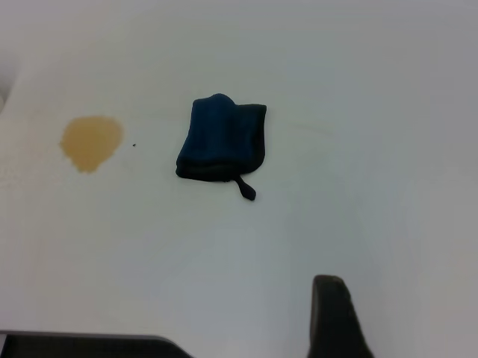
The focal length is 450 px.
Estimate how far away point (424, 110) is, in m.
0.582
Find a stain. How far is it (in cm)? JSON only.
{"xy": [91, 142], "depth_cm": 60.4}
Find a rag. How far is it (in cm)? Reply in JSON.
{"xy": [222, 140], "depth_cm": 56.6}
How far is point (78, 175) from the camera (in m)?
0.576
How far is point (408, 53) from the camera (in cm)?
64.1
